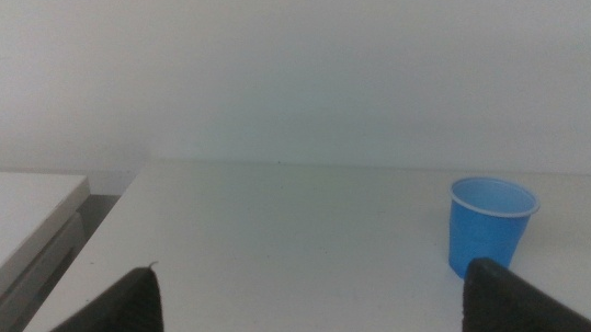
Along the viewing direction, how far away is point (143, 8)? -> That's 0.574 m.
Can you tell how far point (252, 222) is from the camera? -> It's roughly 0.512 m from the lens.
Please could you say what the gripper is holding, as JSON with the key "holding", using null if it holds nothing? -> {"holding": null}
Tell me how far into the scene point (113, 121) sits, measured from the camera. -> 0.636 m or so.
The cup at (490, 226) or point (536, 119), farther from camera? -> I'd go with point (536, 119).
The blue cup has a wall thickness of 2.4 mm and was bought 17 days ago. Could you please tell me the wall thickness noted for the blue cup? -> 2.4 mm
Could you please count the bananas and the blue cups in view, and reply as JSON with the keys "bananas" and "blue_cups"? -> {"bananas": 0, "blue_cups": 1}
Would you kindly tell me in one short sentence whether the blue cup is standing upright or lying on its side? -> The blue cup is standing upright.
